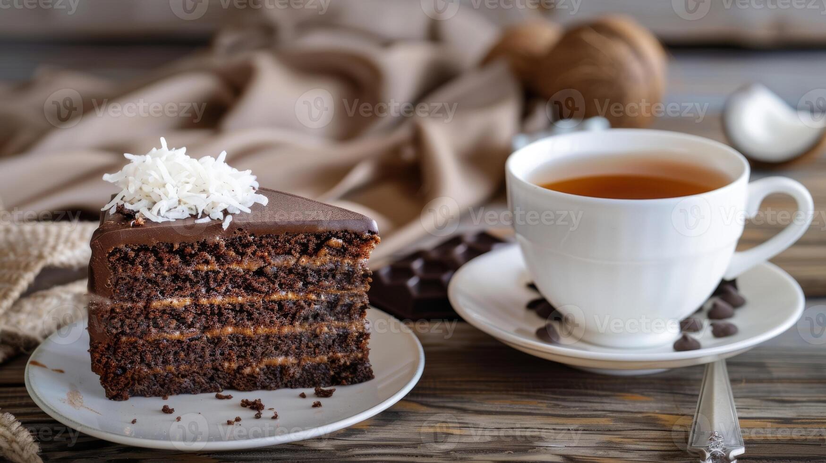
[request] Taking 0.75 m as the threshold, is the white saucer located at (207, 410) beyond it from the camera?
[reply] No
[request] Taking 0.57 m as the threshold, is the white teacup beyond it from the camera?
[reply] No
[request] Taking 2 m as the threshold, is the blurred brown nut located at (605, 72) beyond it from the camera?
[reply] No
